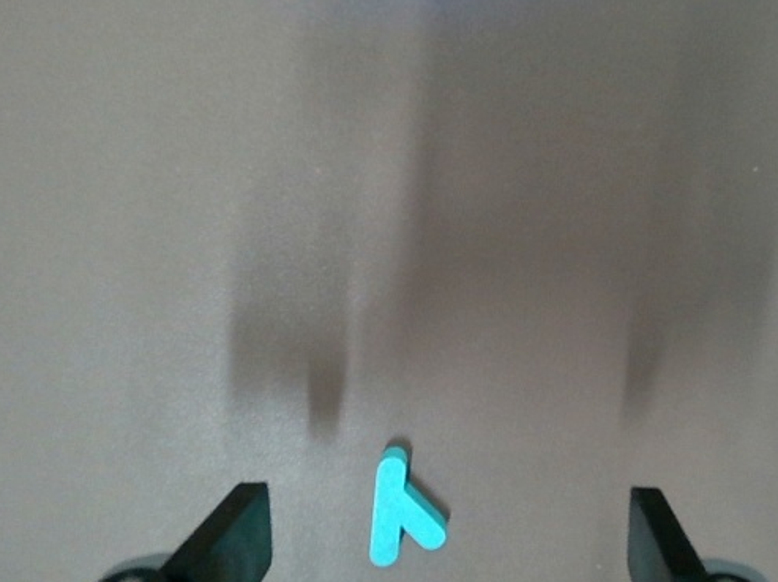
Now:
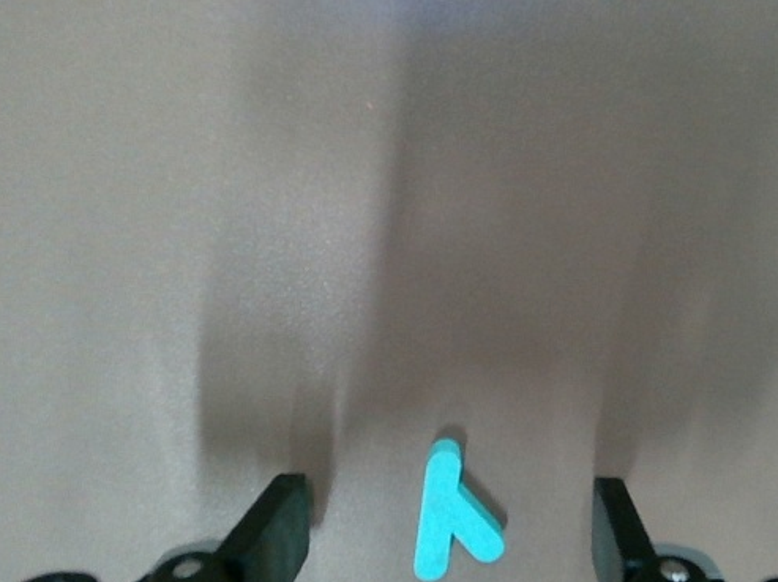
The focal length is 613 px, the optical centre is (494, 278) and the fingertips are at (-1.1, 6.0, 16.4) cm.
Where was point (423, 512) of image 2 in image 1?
[375, 508]
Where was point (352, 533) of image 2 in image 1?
[318, 527]
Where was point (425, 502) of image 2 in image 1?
[377, 500]
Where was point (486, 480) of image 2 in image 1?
[430, 480]
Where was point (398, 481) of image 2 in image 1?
[355, 482]
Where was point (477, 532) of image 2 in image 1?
[422, 524]
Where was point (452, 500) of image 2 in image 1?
[399, 498]
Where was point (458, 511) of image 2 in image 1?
[405, 507]
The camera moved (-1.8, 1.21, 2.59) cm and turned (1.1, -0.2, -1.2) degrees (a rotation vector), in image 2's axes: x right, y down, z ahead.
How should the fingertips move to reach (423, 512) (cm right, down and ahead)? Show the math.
Match in image 1: (375, 508)
Lens distortion: small
Corrected for the turn = (375, 508) rotated by (-1.1, 0.2, 1.2) degrees = (371, 519)
Disparity in x = 371 - 423 = -52 px
Pixels from centre = 371 - 494 = -123 px
Depth = (focal length * move right - pixels from centre * move ahead) / disparity = (613 * (-1.8) - (-123) * 2.59) / (-52) = (-1103.4 - (-318.57)) / (-52) = -784.83 / (-52) = 15.1 cm
Right of the camera = (x - centre x) * depth / focal length = (423 - 494) * 15.1 / 613 = -1.7 cm
Down from the camera = (y - centre y) * depth / focal length = (512 - 278) * 15.1 / 613 = 5.8 cm
From the fingertips = (right, down, depth) - fingertips = (-1.7, 5.8, 15.1) - (-1.1, 6.0, 16.4) = (-0.6, -0.2, -1.3) cm
Is that point where the fingertips would close? yes
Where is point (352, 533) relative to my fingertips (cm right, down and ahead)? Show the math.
Match in image 1: (318, 527)
Lens distortion: small
Corrected for the turn = (318, 527) rotated by (-1.1, 0.2, 1.2) degrees = (314, 537)
Disparity in x = 314 - 352 = -38 px
Pixels from centre = 314 - 494 = -180 px
Depth = (focal length * move right - pixels from centre * move ahead) / disparity = (613 * (-1.8) - (-180) * 2.59) / (-38) = (-1103.4 - (-466.2)) / (-38) = -637.2 / (-38) = 16.8 cm
Right of the camera = (x - centre x) * depth / focal length = (352 - 494) * 16.8 / 613 = -3.9 cm
Down from the camera = (y - centre y) * depth / focal length = (533 - 278) * 16.8 / 613 = 7.0 cm
From the fingertips = (right, down, depth) - fingertips = (-3.9, 7.0, 16.8) - (-1.1, 6.0, 16.4) = (-2.8, 1.0, 0.4) cm
Is that point where the fingertips would close? maybe
